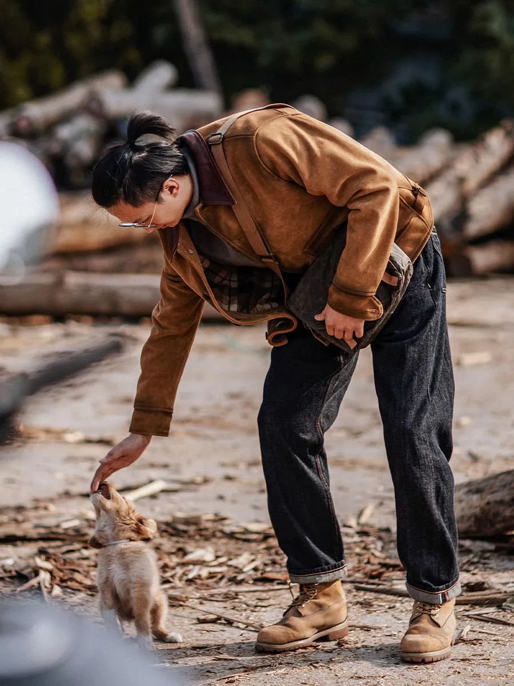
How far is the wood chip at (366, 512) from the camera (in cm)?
867.6
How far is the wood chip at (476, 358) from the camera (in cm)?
1488.3
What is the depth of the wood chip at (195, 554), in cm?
777.3
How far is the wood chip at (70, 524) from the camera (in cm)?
842.2
